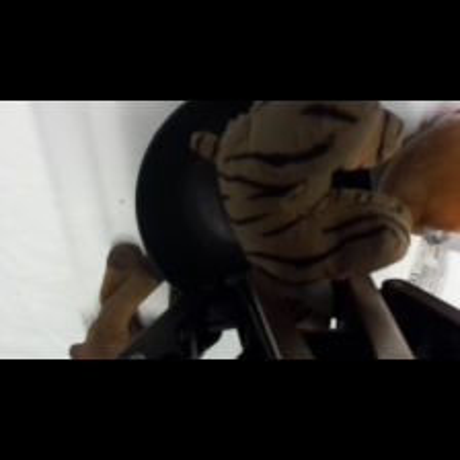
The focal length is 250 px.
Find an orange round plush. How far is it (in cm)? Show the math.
Pixel: (426, 175)
Edge pixels: (419, 136), (419, 233)
Apparent size = 233 - 136 = 97 px
Real size ≈ 7.9 cm
Depth = focal length · real size / apparent size = 250 · 7.9 / 97 = 20.4 cm
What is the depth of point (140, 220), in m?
0.172
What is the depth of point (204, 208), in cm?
22.7
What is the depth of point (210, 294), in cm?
10.5
